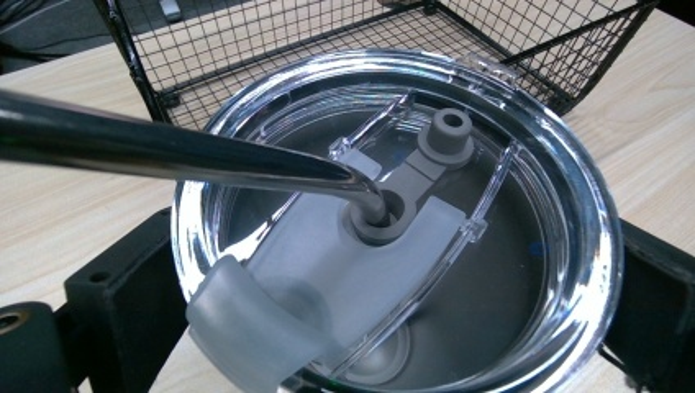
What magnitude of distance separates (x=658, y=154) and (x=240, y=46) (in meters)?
0.395

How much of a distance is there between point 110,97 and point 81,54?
80 millimetres

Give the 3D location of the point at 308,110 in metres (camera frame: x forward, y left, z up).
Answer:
(0.105, 0.011, 0.025)

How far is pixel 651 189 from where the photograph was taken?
0.906 feet

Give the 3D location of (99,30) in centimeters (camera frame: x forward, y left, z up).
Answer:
(141.4, 99.6, 66.9)

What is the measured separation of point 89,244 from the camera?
23.9cm

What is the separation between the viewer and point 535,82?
335 millimetres

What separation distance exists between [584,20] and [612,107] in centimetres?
14.0

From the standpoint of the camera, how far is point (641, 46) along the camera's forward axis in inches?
14.94

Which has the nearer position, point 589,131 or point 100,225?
point 100,225

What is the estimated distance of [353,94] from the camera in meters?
0.108

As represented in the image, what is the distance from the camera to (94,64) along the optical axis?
342 millimetres

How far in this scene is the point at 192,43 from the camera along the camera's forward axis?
1.186ft

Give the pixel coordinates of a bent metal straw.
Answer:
[164, 151]

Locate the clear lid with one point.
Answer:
(394, 213)

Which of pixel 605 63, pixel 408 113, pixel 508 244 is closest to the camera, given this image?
pixel 508 244

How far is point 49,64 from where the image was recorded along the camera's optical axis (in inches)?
13.41

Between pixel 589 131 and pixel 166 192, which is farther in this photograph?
pixel 589 131

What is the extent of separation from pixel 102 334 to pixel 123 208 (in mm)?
230
